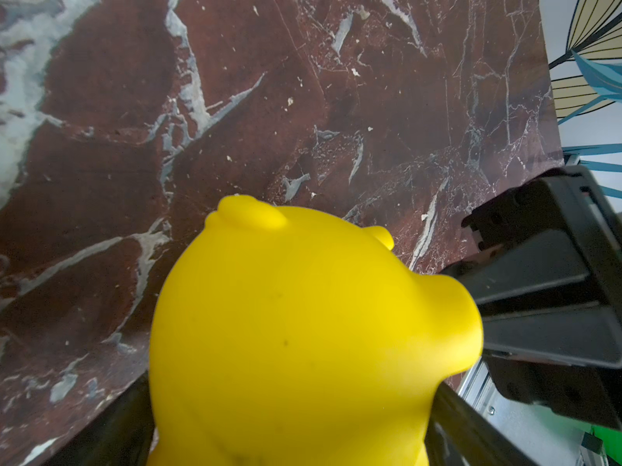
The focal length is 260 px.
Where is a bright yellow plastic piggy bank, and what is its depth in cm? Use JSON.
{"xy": [271, 269], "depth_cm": 7.3}
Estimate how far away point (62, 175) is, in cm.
11.7
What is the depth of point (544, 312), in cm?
10.0
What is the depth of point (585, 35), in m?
0.384
